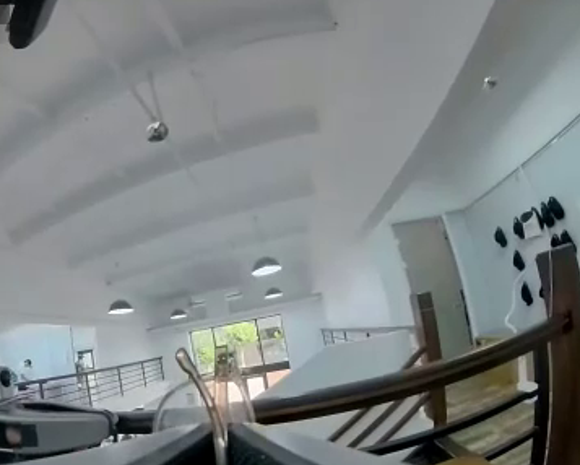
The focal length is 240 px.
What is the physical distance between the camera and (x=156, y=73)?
1.913m

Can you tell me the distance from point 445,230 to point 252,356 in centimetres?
497.3

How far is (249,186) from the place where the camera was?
412.7 centimetres

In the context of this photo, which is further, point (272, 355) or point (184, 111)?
point (272, 355)

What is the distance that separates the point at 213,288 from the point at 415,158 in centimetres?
538.7

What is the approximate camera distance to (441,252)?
3409 millimetres

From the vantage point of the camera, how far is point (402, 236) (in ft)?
11.419

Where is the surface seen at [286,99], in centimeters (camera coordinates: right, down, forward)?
(1.1, -155.4, 289.0)

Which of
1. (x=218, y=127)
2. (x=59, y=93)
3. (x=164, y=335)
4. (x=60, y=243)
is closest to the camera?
(x=59, y=93)

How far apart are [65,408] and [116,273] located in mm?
5833

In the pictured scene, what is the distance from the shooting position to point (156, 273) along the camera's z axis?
16.074 ft

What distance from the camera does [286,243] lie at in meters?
5.827

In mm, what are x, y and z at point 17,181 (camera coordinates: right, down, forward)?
(-3365, -942, 2033)

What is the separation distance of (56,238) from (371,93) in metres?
5.042

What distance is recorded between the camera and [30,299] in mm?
2984

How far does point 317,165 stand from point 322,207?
0.711 metres

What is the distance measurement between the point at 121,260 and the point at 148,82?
3816mm

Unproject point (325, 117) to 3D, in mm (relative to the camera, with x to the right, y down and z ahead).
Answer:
(459, -1388, 3055)

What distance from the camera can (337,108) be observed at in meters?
2.650

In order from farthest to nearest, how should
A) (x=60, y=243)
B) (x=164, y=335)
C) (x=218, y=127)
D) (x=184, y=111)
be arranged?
(x=164, y=335)
(x=60, y=243)
(x=218, y=127)
(x=184, y=111)

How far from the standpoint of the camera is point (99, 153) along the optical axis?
2.462 m

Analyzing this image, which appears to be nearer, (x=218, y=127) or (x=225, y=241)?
(x=218, y=127)

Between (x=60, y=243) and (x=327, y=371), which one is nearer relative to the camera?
(x=327, y=371)
